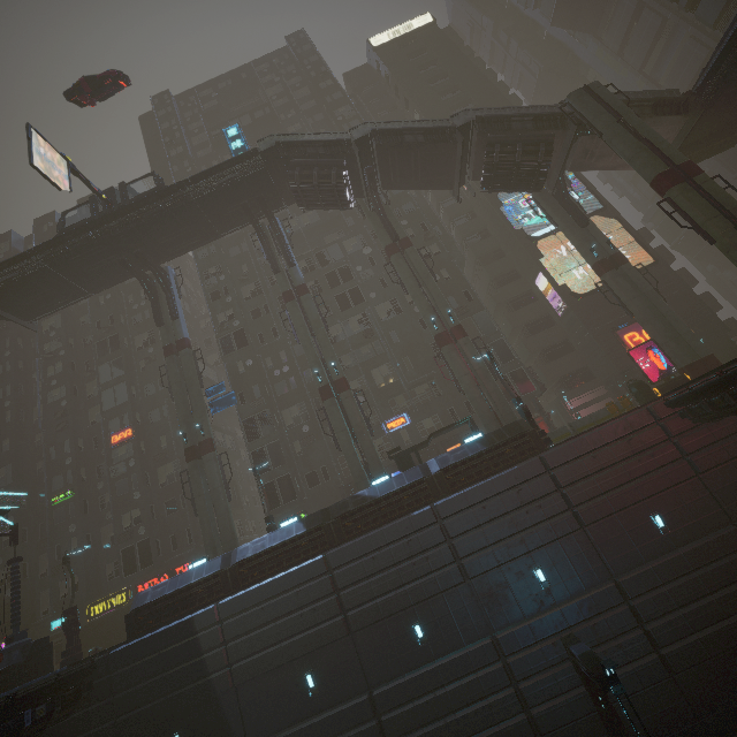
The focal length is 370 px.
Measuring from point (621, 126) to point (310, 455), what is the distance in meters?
31.1

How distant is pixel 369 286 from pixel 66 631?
113 feet

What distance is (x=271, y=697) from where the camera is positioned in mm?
17016

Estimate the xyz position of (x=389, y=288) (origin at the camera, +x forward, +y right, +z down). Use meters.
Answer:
(36.69, 2.12, -7.97)

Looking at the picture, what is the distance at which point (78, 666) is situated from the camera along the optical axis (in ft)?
61.1

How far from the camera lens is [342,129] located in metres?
43.7

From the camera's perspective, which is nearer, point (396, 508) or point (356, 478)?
point (396, 508)

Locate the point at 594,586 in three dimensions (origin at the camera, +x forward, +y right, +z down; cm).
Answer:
(1677, 1030, 993)

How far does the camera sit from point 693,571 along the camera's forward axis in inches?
639

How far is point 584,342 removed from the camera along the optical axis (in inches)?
1276

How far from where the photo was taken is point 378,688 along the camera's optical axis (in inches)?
651

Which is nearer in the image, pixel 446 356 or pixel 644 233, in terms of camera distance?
pixel 446 356

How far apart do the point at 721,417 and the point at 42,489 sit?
5135 centimetres

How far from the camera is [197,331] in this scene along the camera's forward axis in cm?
4972

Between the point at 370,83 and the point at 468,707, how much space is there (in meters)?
65.7

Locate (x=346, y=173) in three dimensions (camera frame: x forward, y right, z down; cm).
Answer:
(2736, -167, -1449)

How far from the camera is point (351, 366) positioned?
35.4 metres

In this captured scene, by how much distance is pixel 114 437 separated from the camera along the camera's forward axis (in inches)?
1336

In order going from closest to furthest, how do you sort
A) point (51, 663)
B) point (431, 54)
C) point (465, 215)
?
point (51, 663) → point (465, 215) → point (431, 54)

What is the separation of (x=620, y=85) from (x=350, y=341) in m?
56.8

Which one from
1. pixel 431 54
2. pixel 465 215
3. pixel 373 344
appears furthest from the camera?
pixel 431 54

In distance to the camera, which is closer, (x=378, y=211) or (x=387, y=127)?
(x=387, y=127)

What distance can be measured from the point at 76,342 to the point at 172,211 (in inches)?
912
